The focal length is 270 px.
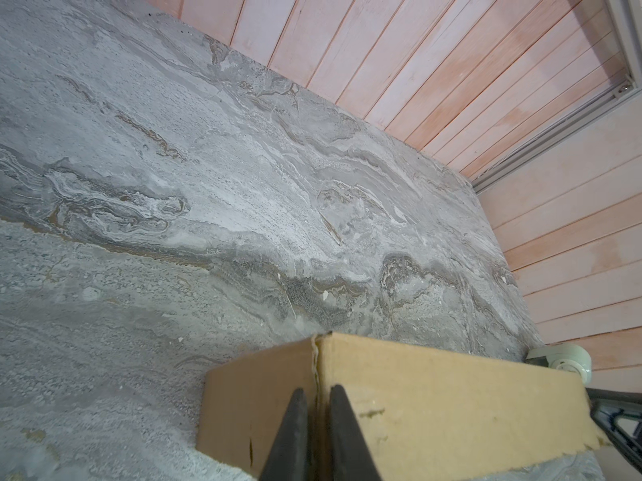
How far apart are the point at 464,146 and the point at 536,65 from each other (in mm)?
198

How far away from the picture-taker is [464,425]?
4.74 inches

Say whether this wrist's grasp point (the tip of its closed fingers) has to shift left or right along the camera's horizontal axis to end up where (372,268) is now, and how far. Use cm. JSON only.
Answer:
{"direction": "right", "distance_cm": 7.6}

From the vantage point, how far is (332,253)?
35.7 cm

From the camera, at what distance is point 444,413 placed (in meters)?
0.12

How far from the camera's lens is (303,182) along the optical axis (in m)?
0.39

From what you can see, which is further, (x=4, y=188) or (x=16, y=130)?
(x=16, y=130)

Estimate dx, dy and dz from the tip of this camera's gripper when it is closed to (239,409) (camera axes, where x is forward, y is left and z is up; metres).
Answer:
(0.047, 0.041, -0.030)

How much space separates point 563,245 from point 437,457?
81.0cm

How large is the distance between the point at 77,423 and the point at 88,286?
0.09m

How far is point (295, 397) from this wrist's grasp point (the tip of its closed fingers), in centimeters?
1.1

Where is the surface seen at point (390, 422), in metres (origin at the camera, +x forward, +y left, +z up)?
(0.098, -0.025, -0.063)

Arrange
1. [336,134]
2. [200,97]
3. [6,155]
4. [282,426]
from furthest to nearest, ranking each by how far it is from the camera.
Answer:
[336,134], [200,97], [6,155], [282,426]

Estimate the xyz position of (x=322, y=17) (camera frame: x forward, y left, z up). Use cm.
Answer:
(42.3, -0.1, 32.1)

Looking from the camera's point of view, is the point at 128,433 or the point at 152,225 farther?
the point at 152,225

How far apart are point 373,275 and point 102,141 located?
335 mm

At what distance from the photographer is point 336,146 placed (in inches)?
18.77

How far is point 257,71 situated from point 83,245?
0.35 metres

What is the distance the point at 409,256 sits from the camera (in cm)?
46.1

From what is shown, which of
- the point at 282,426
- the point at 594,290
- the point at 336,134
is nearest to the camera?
the point at 282,426

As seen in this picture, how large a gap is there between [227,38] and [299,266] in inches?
14.05

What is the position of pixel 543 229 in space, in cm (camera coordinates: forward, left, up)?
(72.1, -58.7, 2.6)

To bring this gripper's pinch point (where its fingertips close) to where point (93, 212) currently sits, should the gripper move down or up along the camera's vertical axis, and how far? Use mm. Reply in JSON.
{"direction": "up", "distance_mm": 75}

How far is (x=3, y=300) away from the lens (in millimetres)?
170

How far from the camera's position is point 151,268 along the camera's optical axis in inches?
8.93

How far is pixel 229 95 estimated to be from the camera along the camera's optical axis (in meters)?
0.38

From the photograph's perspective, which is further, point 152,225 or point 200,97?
point 200,97
